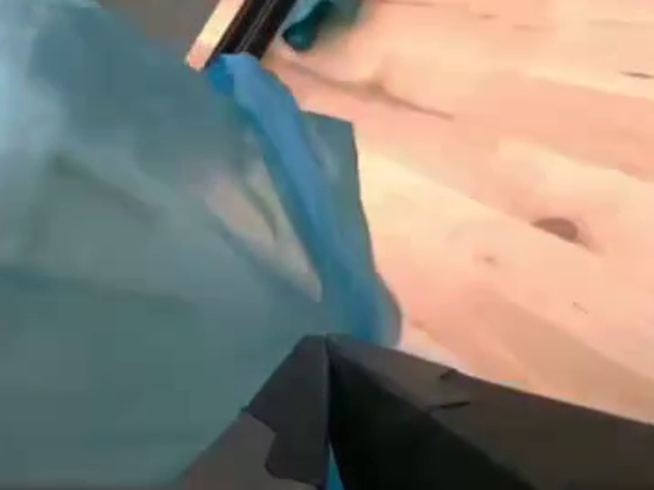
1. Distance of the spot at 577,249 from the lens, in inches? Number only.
13.3
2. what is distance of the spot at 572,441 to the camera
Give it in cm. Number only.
6.0
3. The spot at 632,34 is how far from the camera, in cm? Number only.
37.0
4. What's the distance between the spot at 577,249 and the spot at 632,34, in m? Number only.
0.138
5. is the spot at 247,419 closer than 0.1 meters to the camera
yes
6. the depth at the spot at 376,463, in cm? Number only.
7.5
